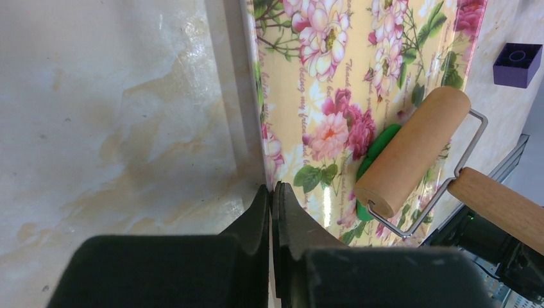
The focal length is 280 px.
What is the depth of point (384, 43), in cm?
16.9
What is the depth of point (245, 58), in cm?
11.8
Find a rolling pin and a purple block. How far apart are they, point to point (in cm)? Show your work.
Rolling pin: pixel (388, 182), depth ≈ 17.7 cm
Purple block: pixel (516, 65), depth ≈ 30.7 cm
Difference in the image plane ≈ 22.9 cm
Depth difference = 30.7 - 17.7 = 13.0 cm
Straight-line distance = √(difference in the image plane² + depth difference²) = √(22.9² + 13.0²) = 26.3 cm
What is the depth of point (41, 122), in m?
0.084
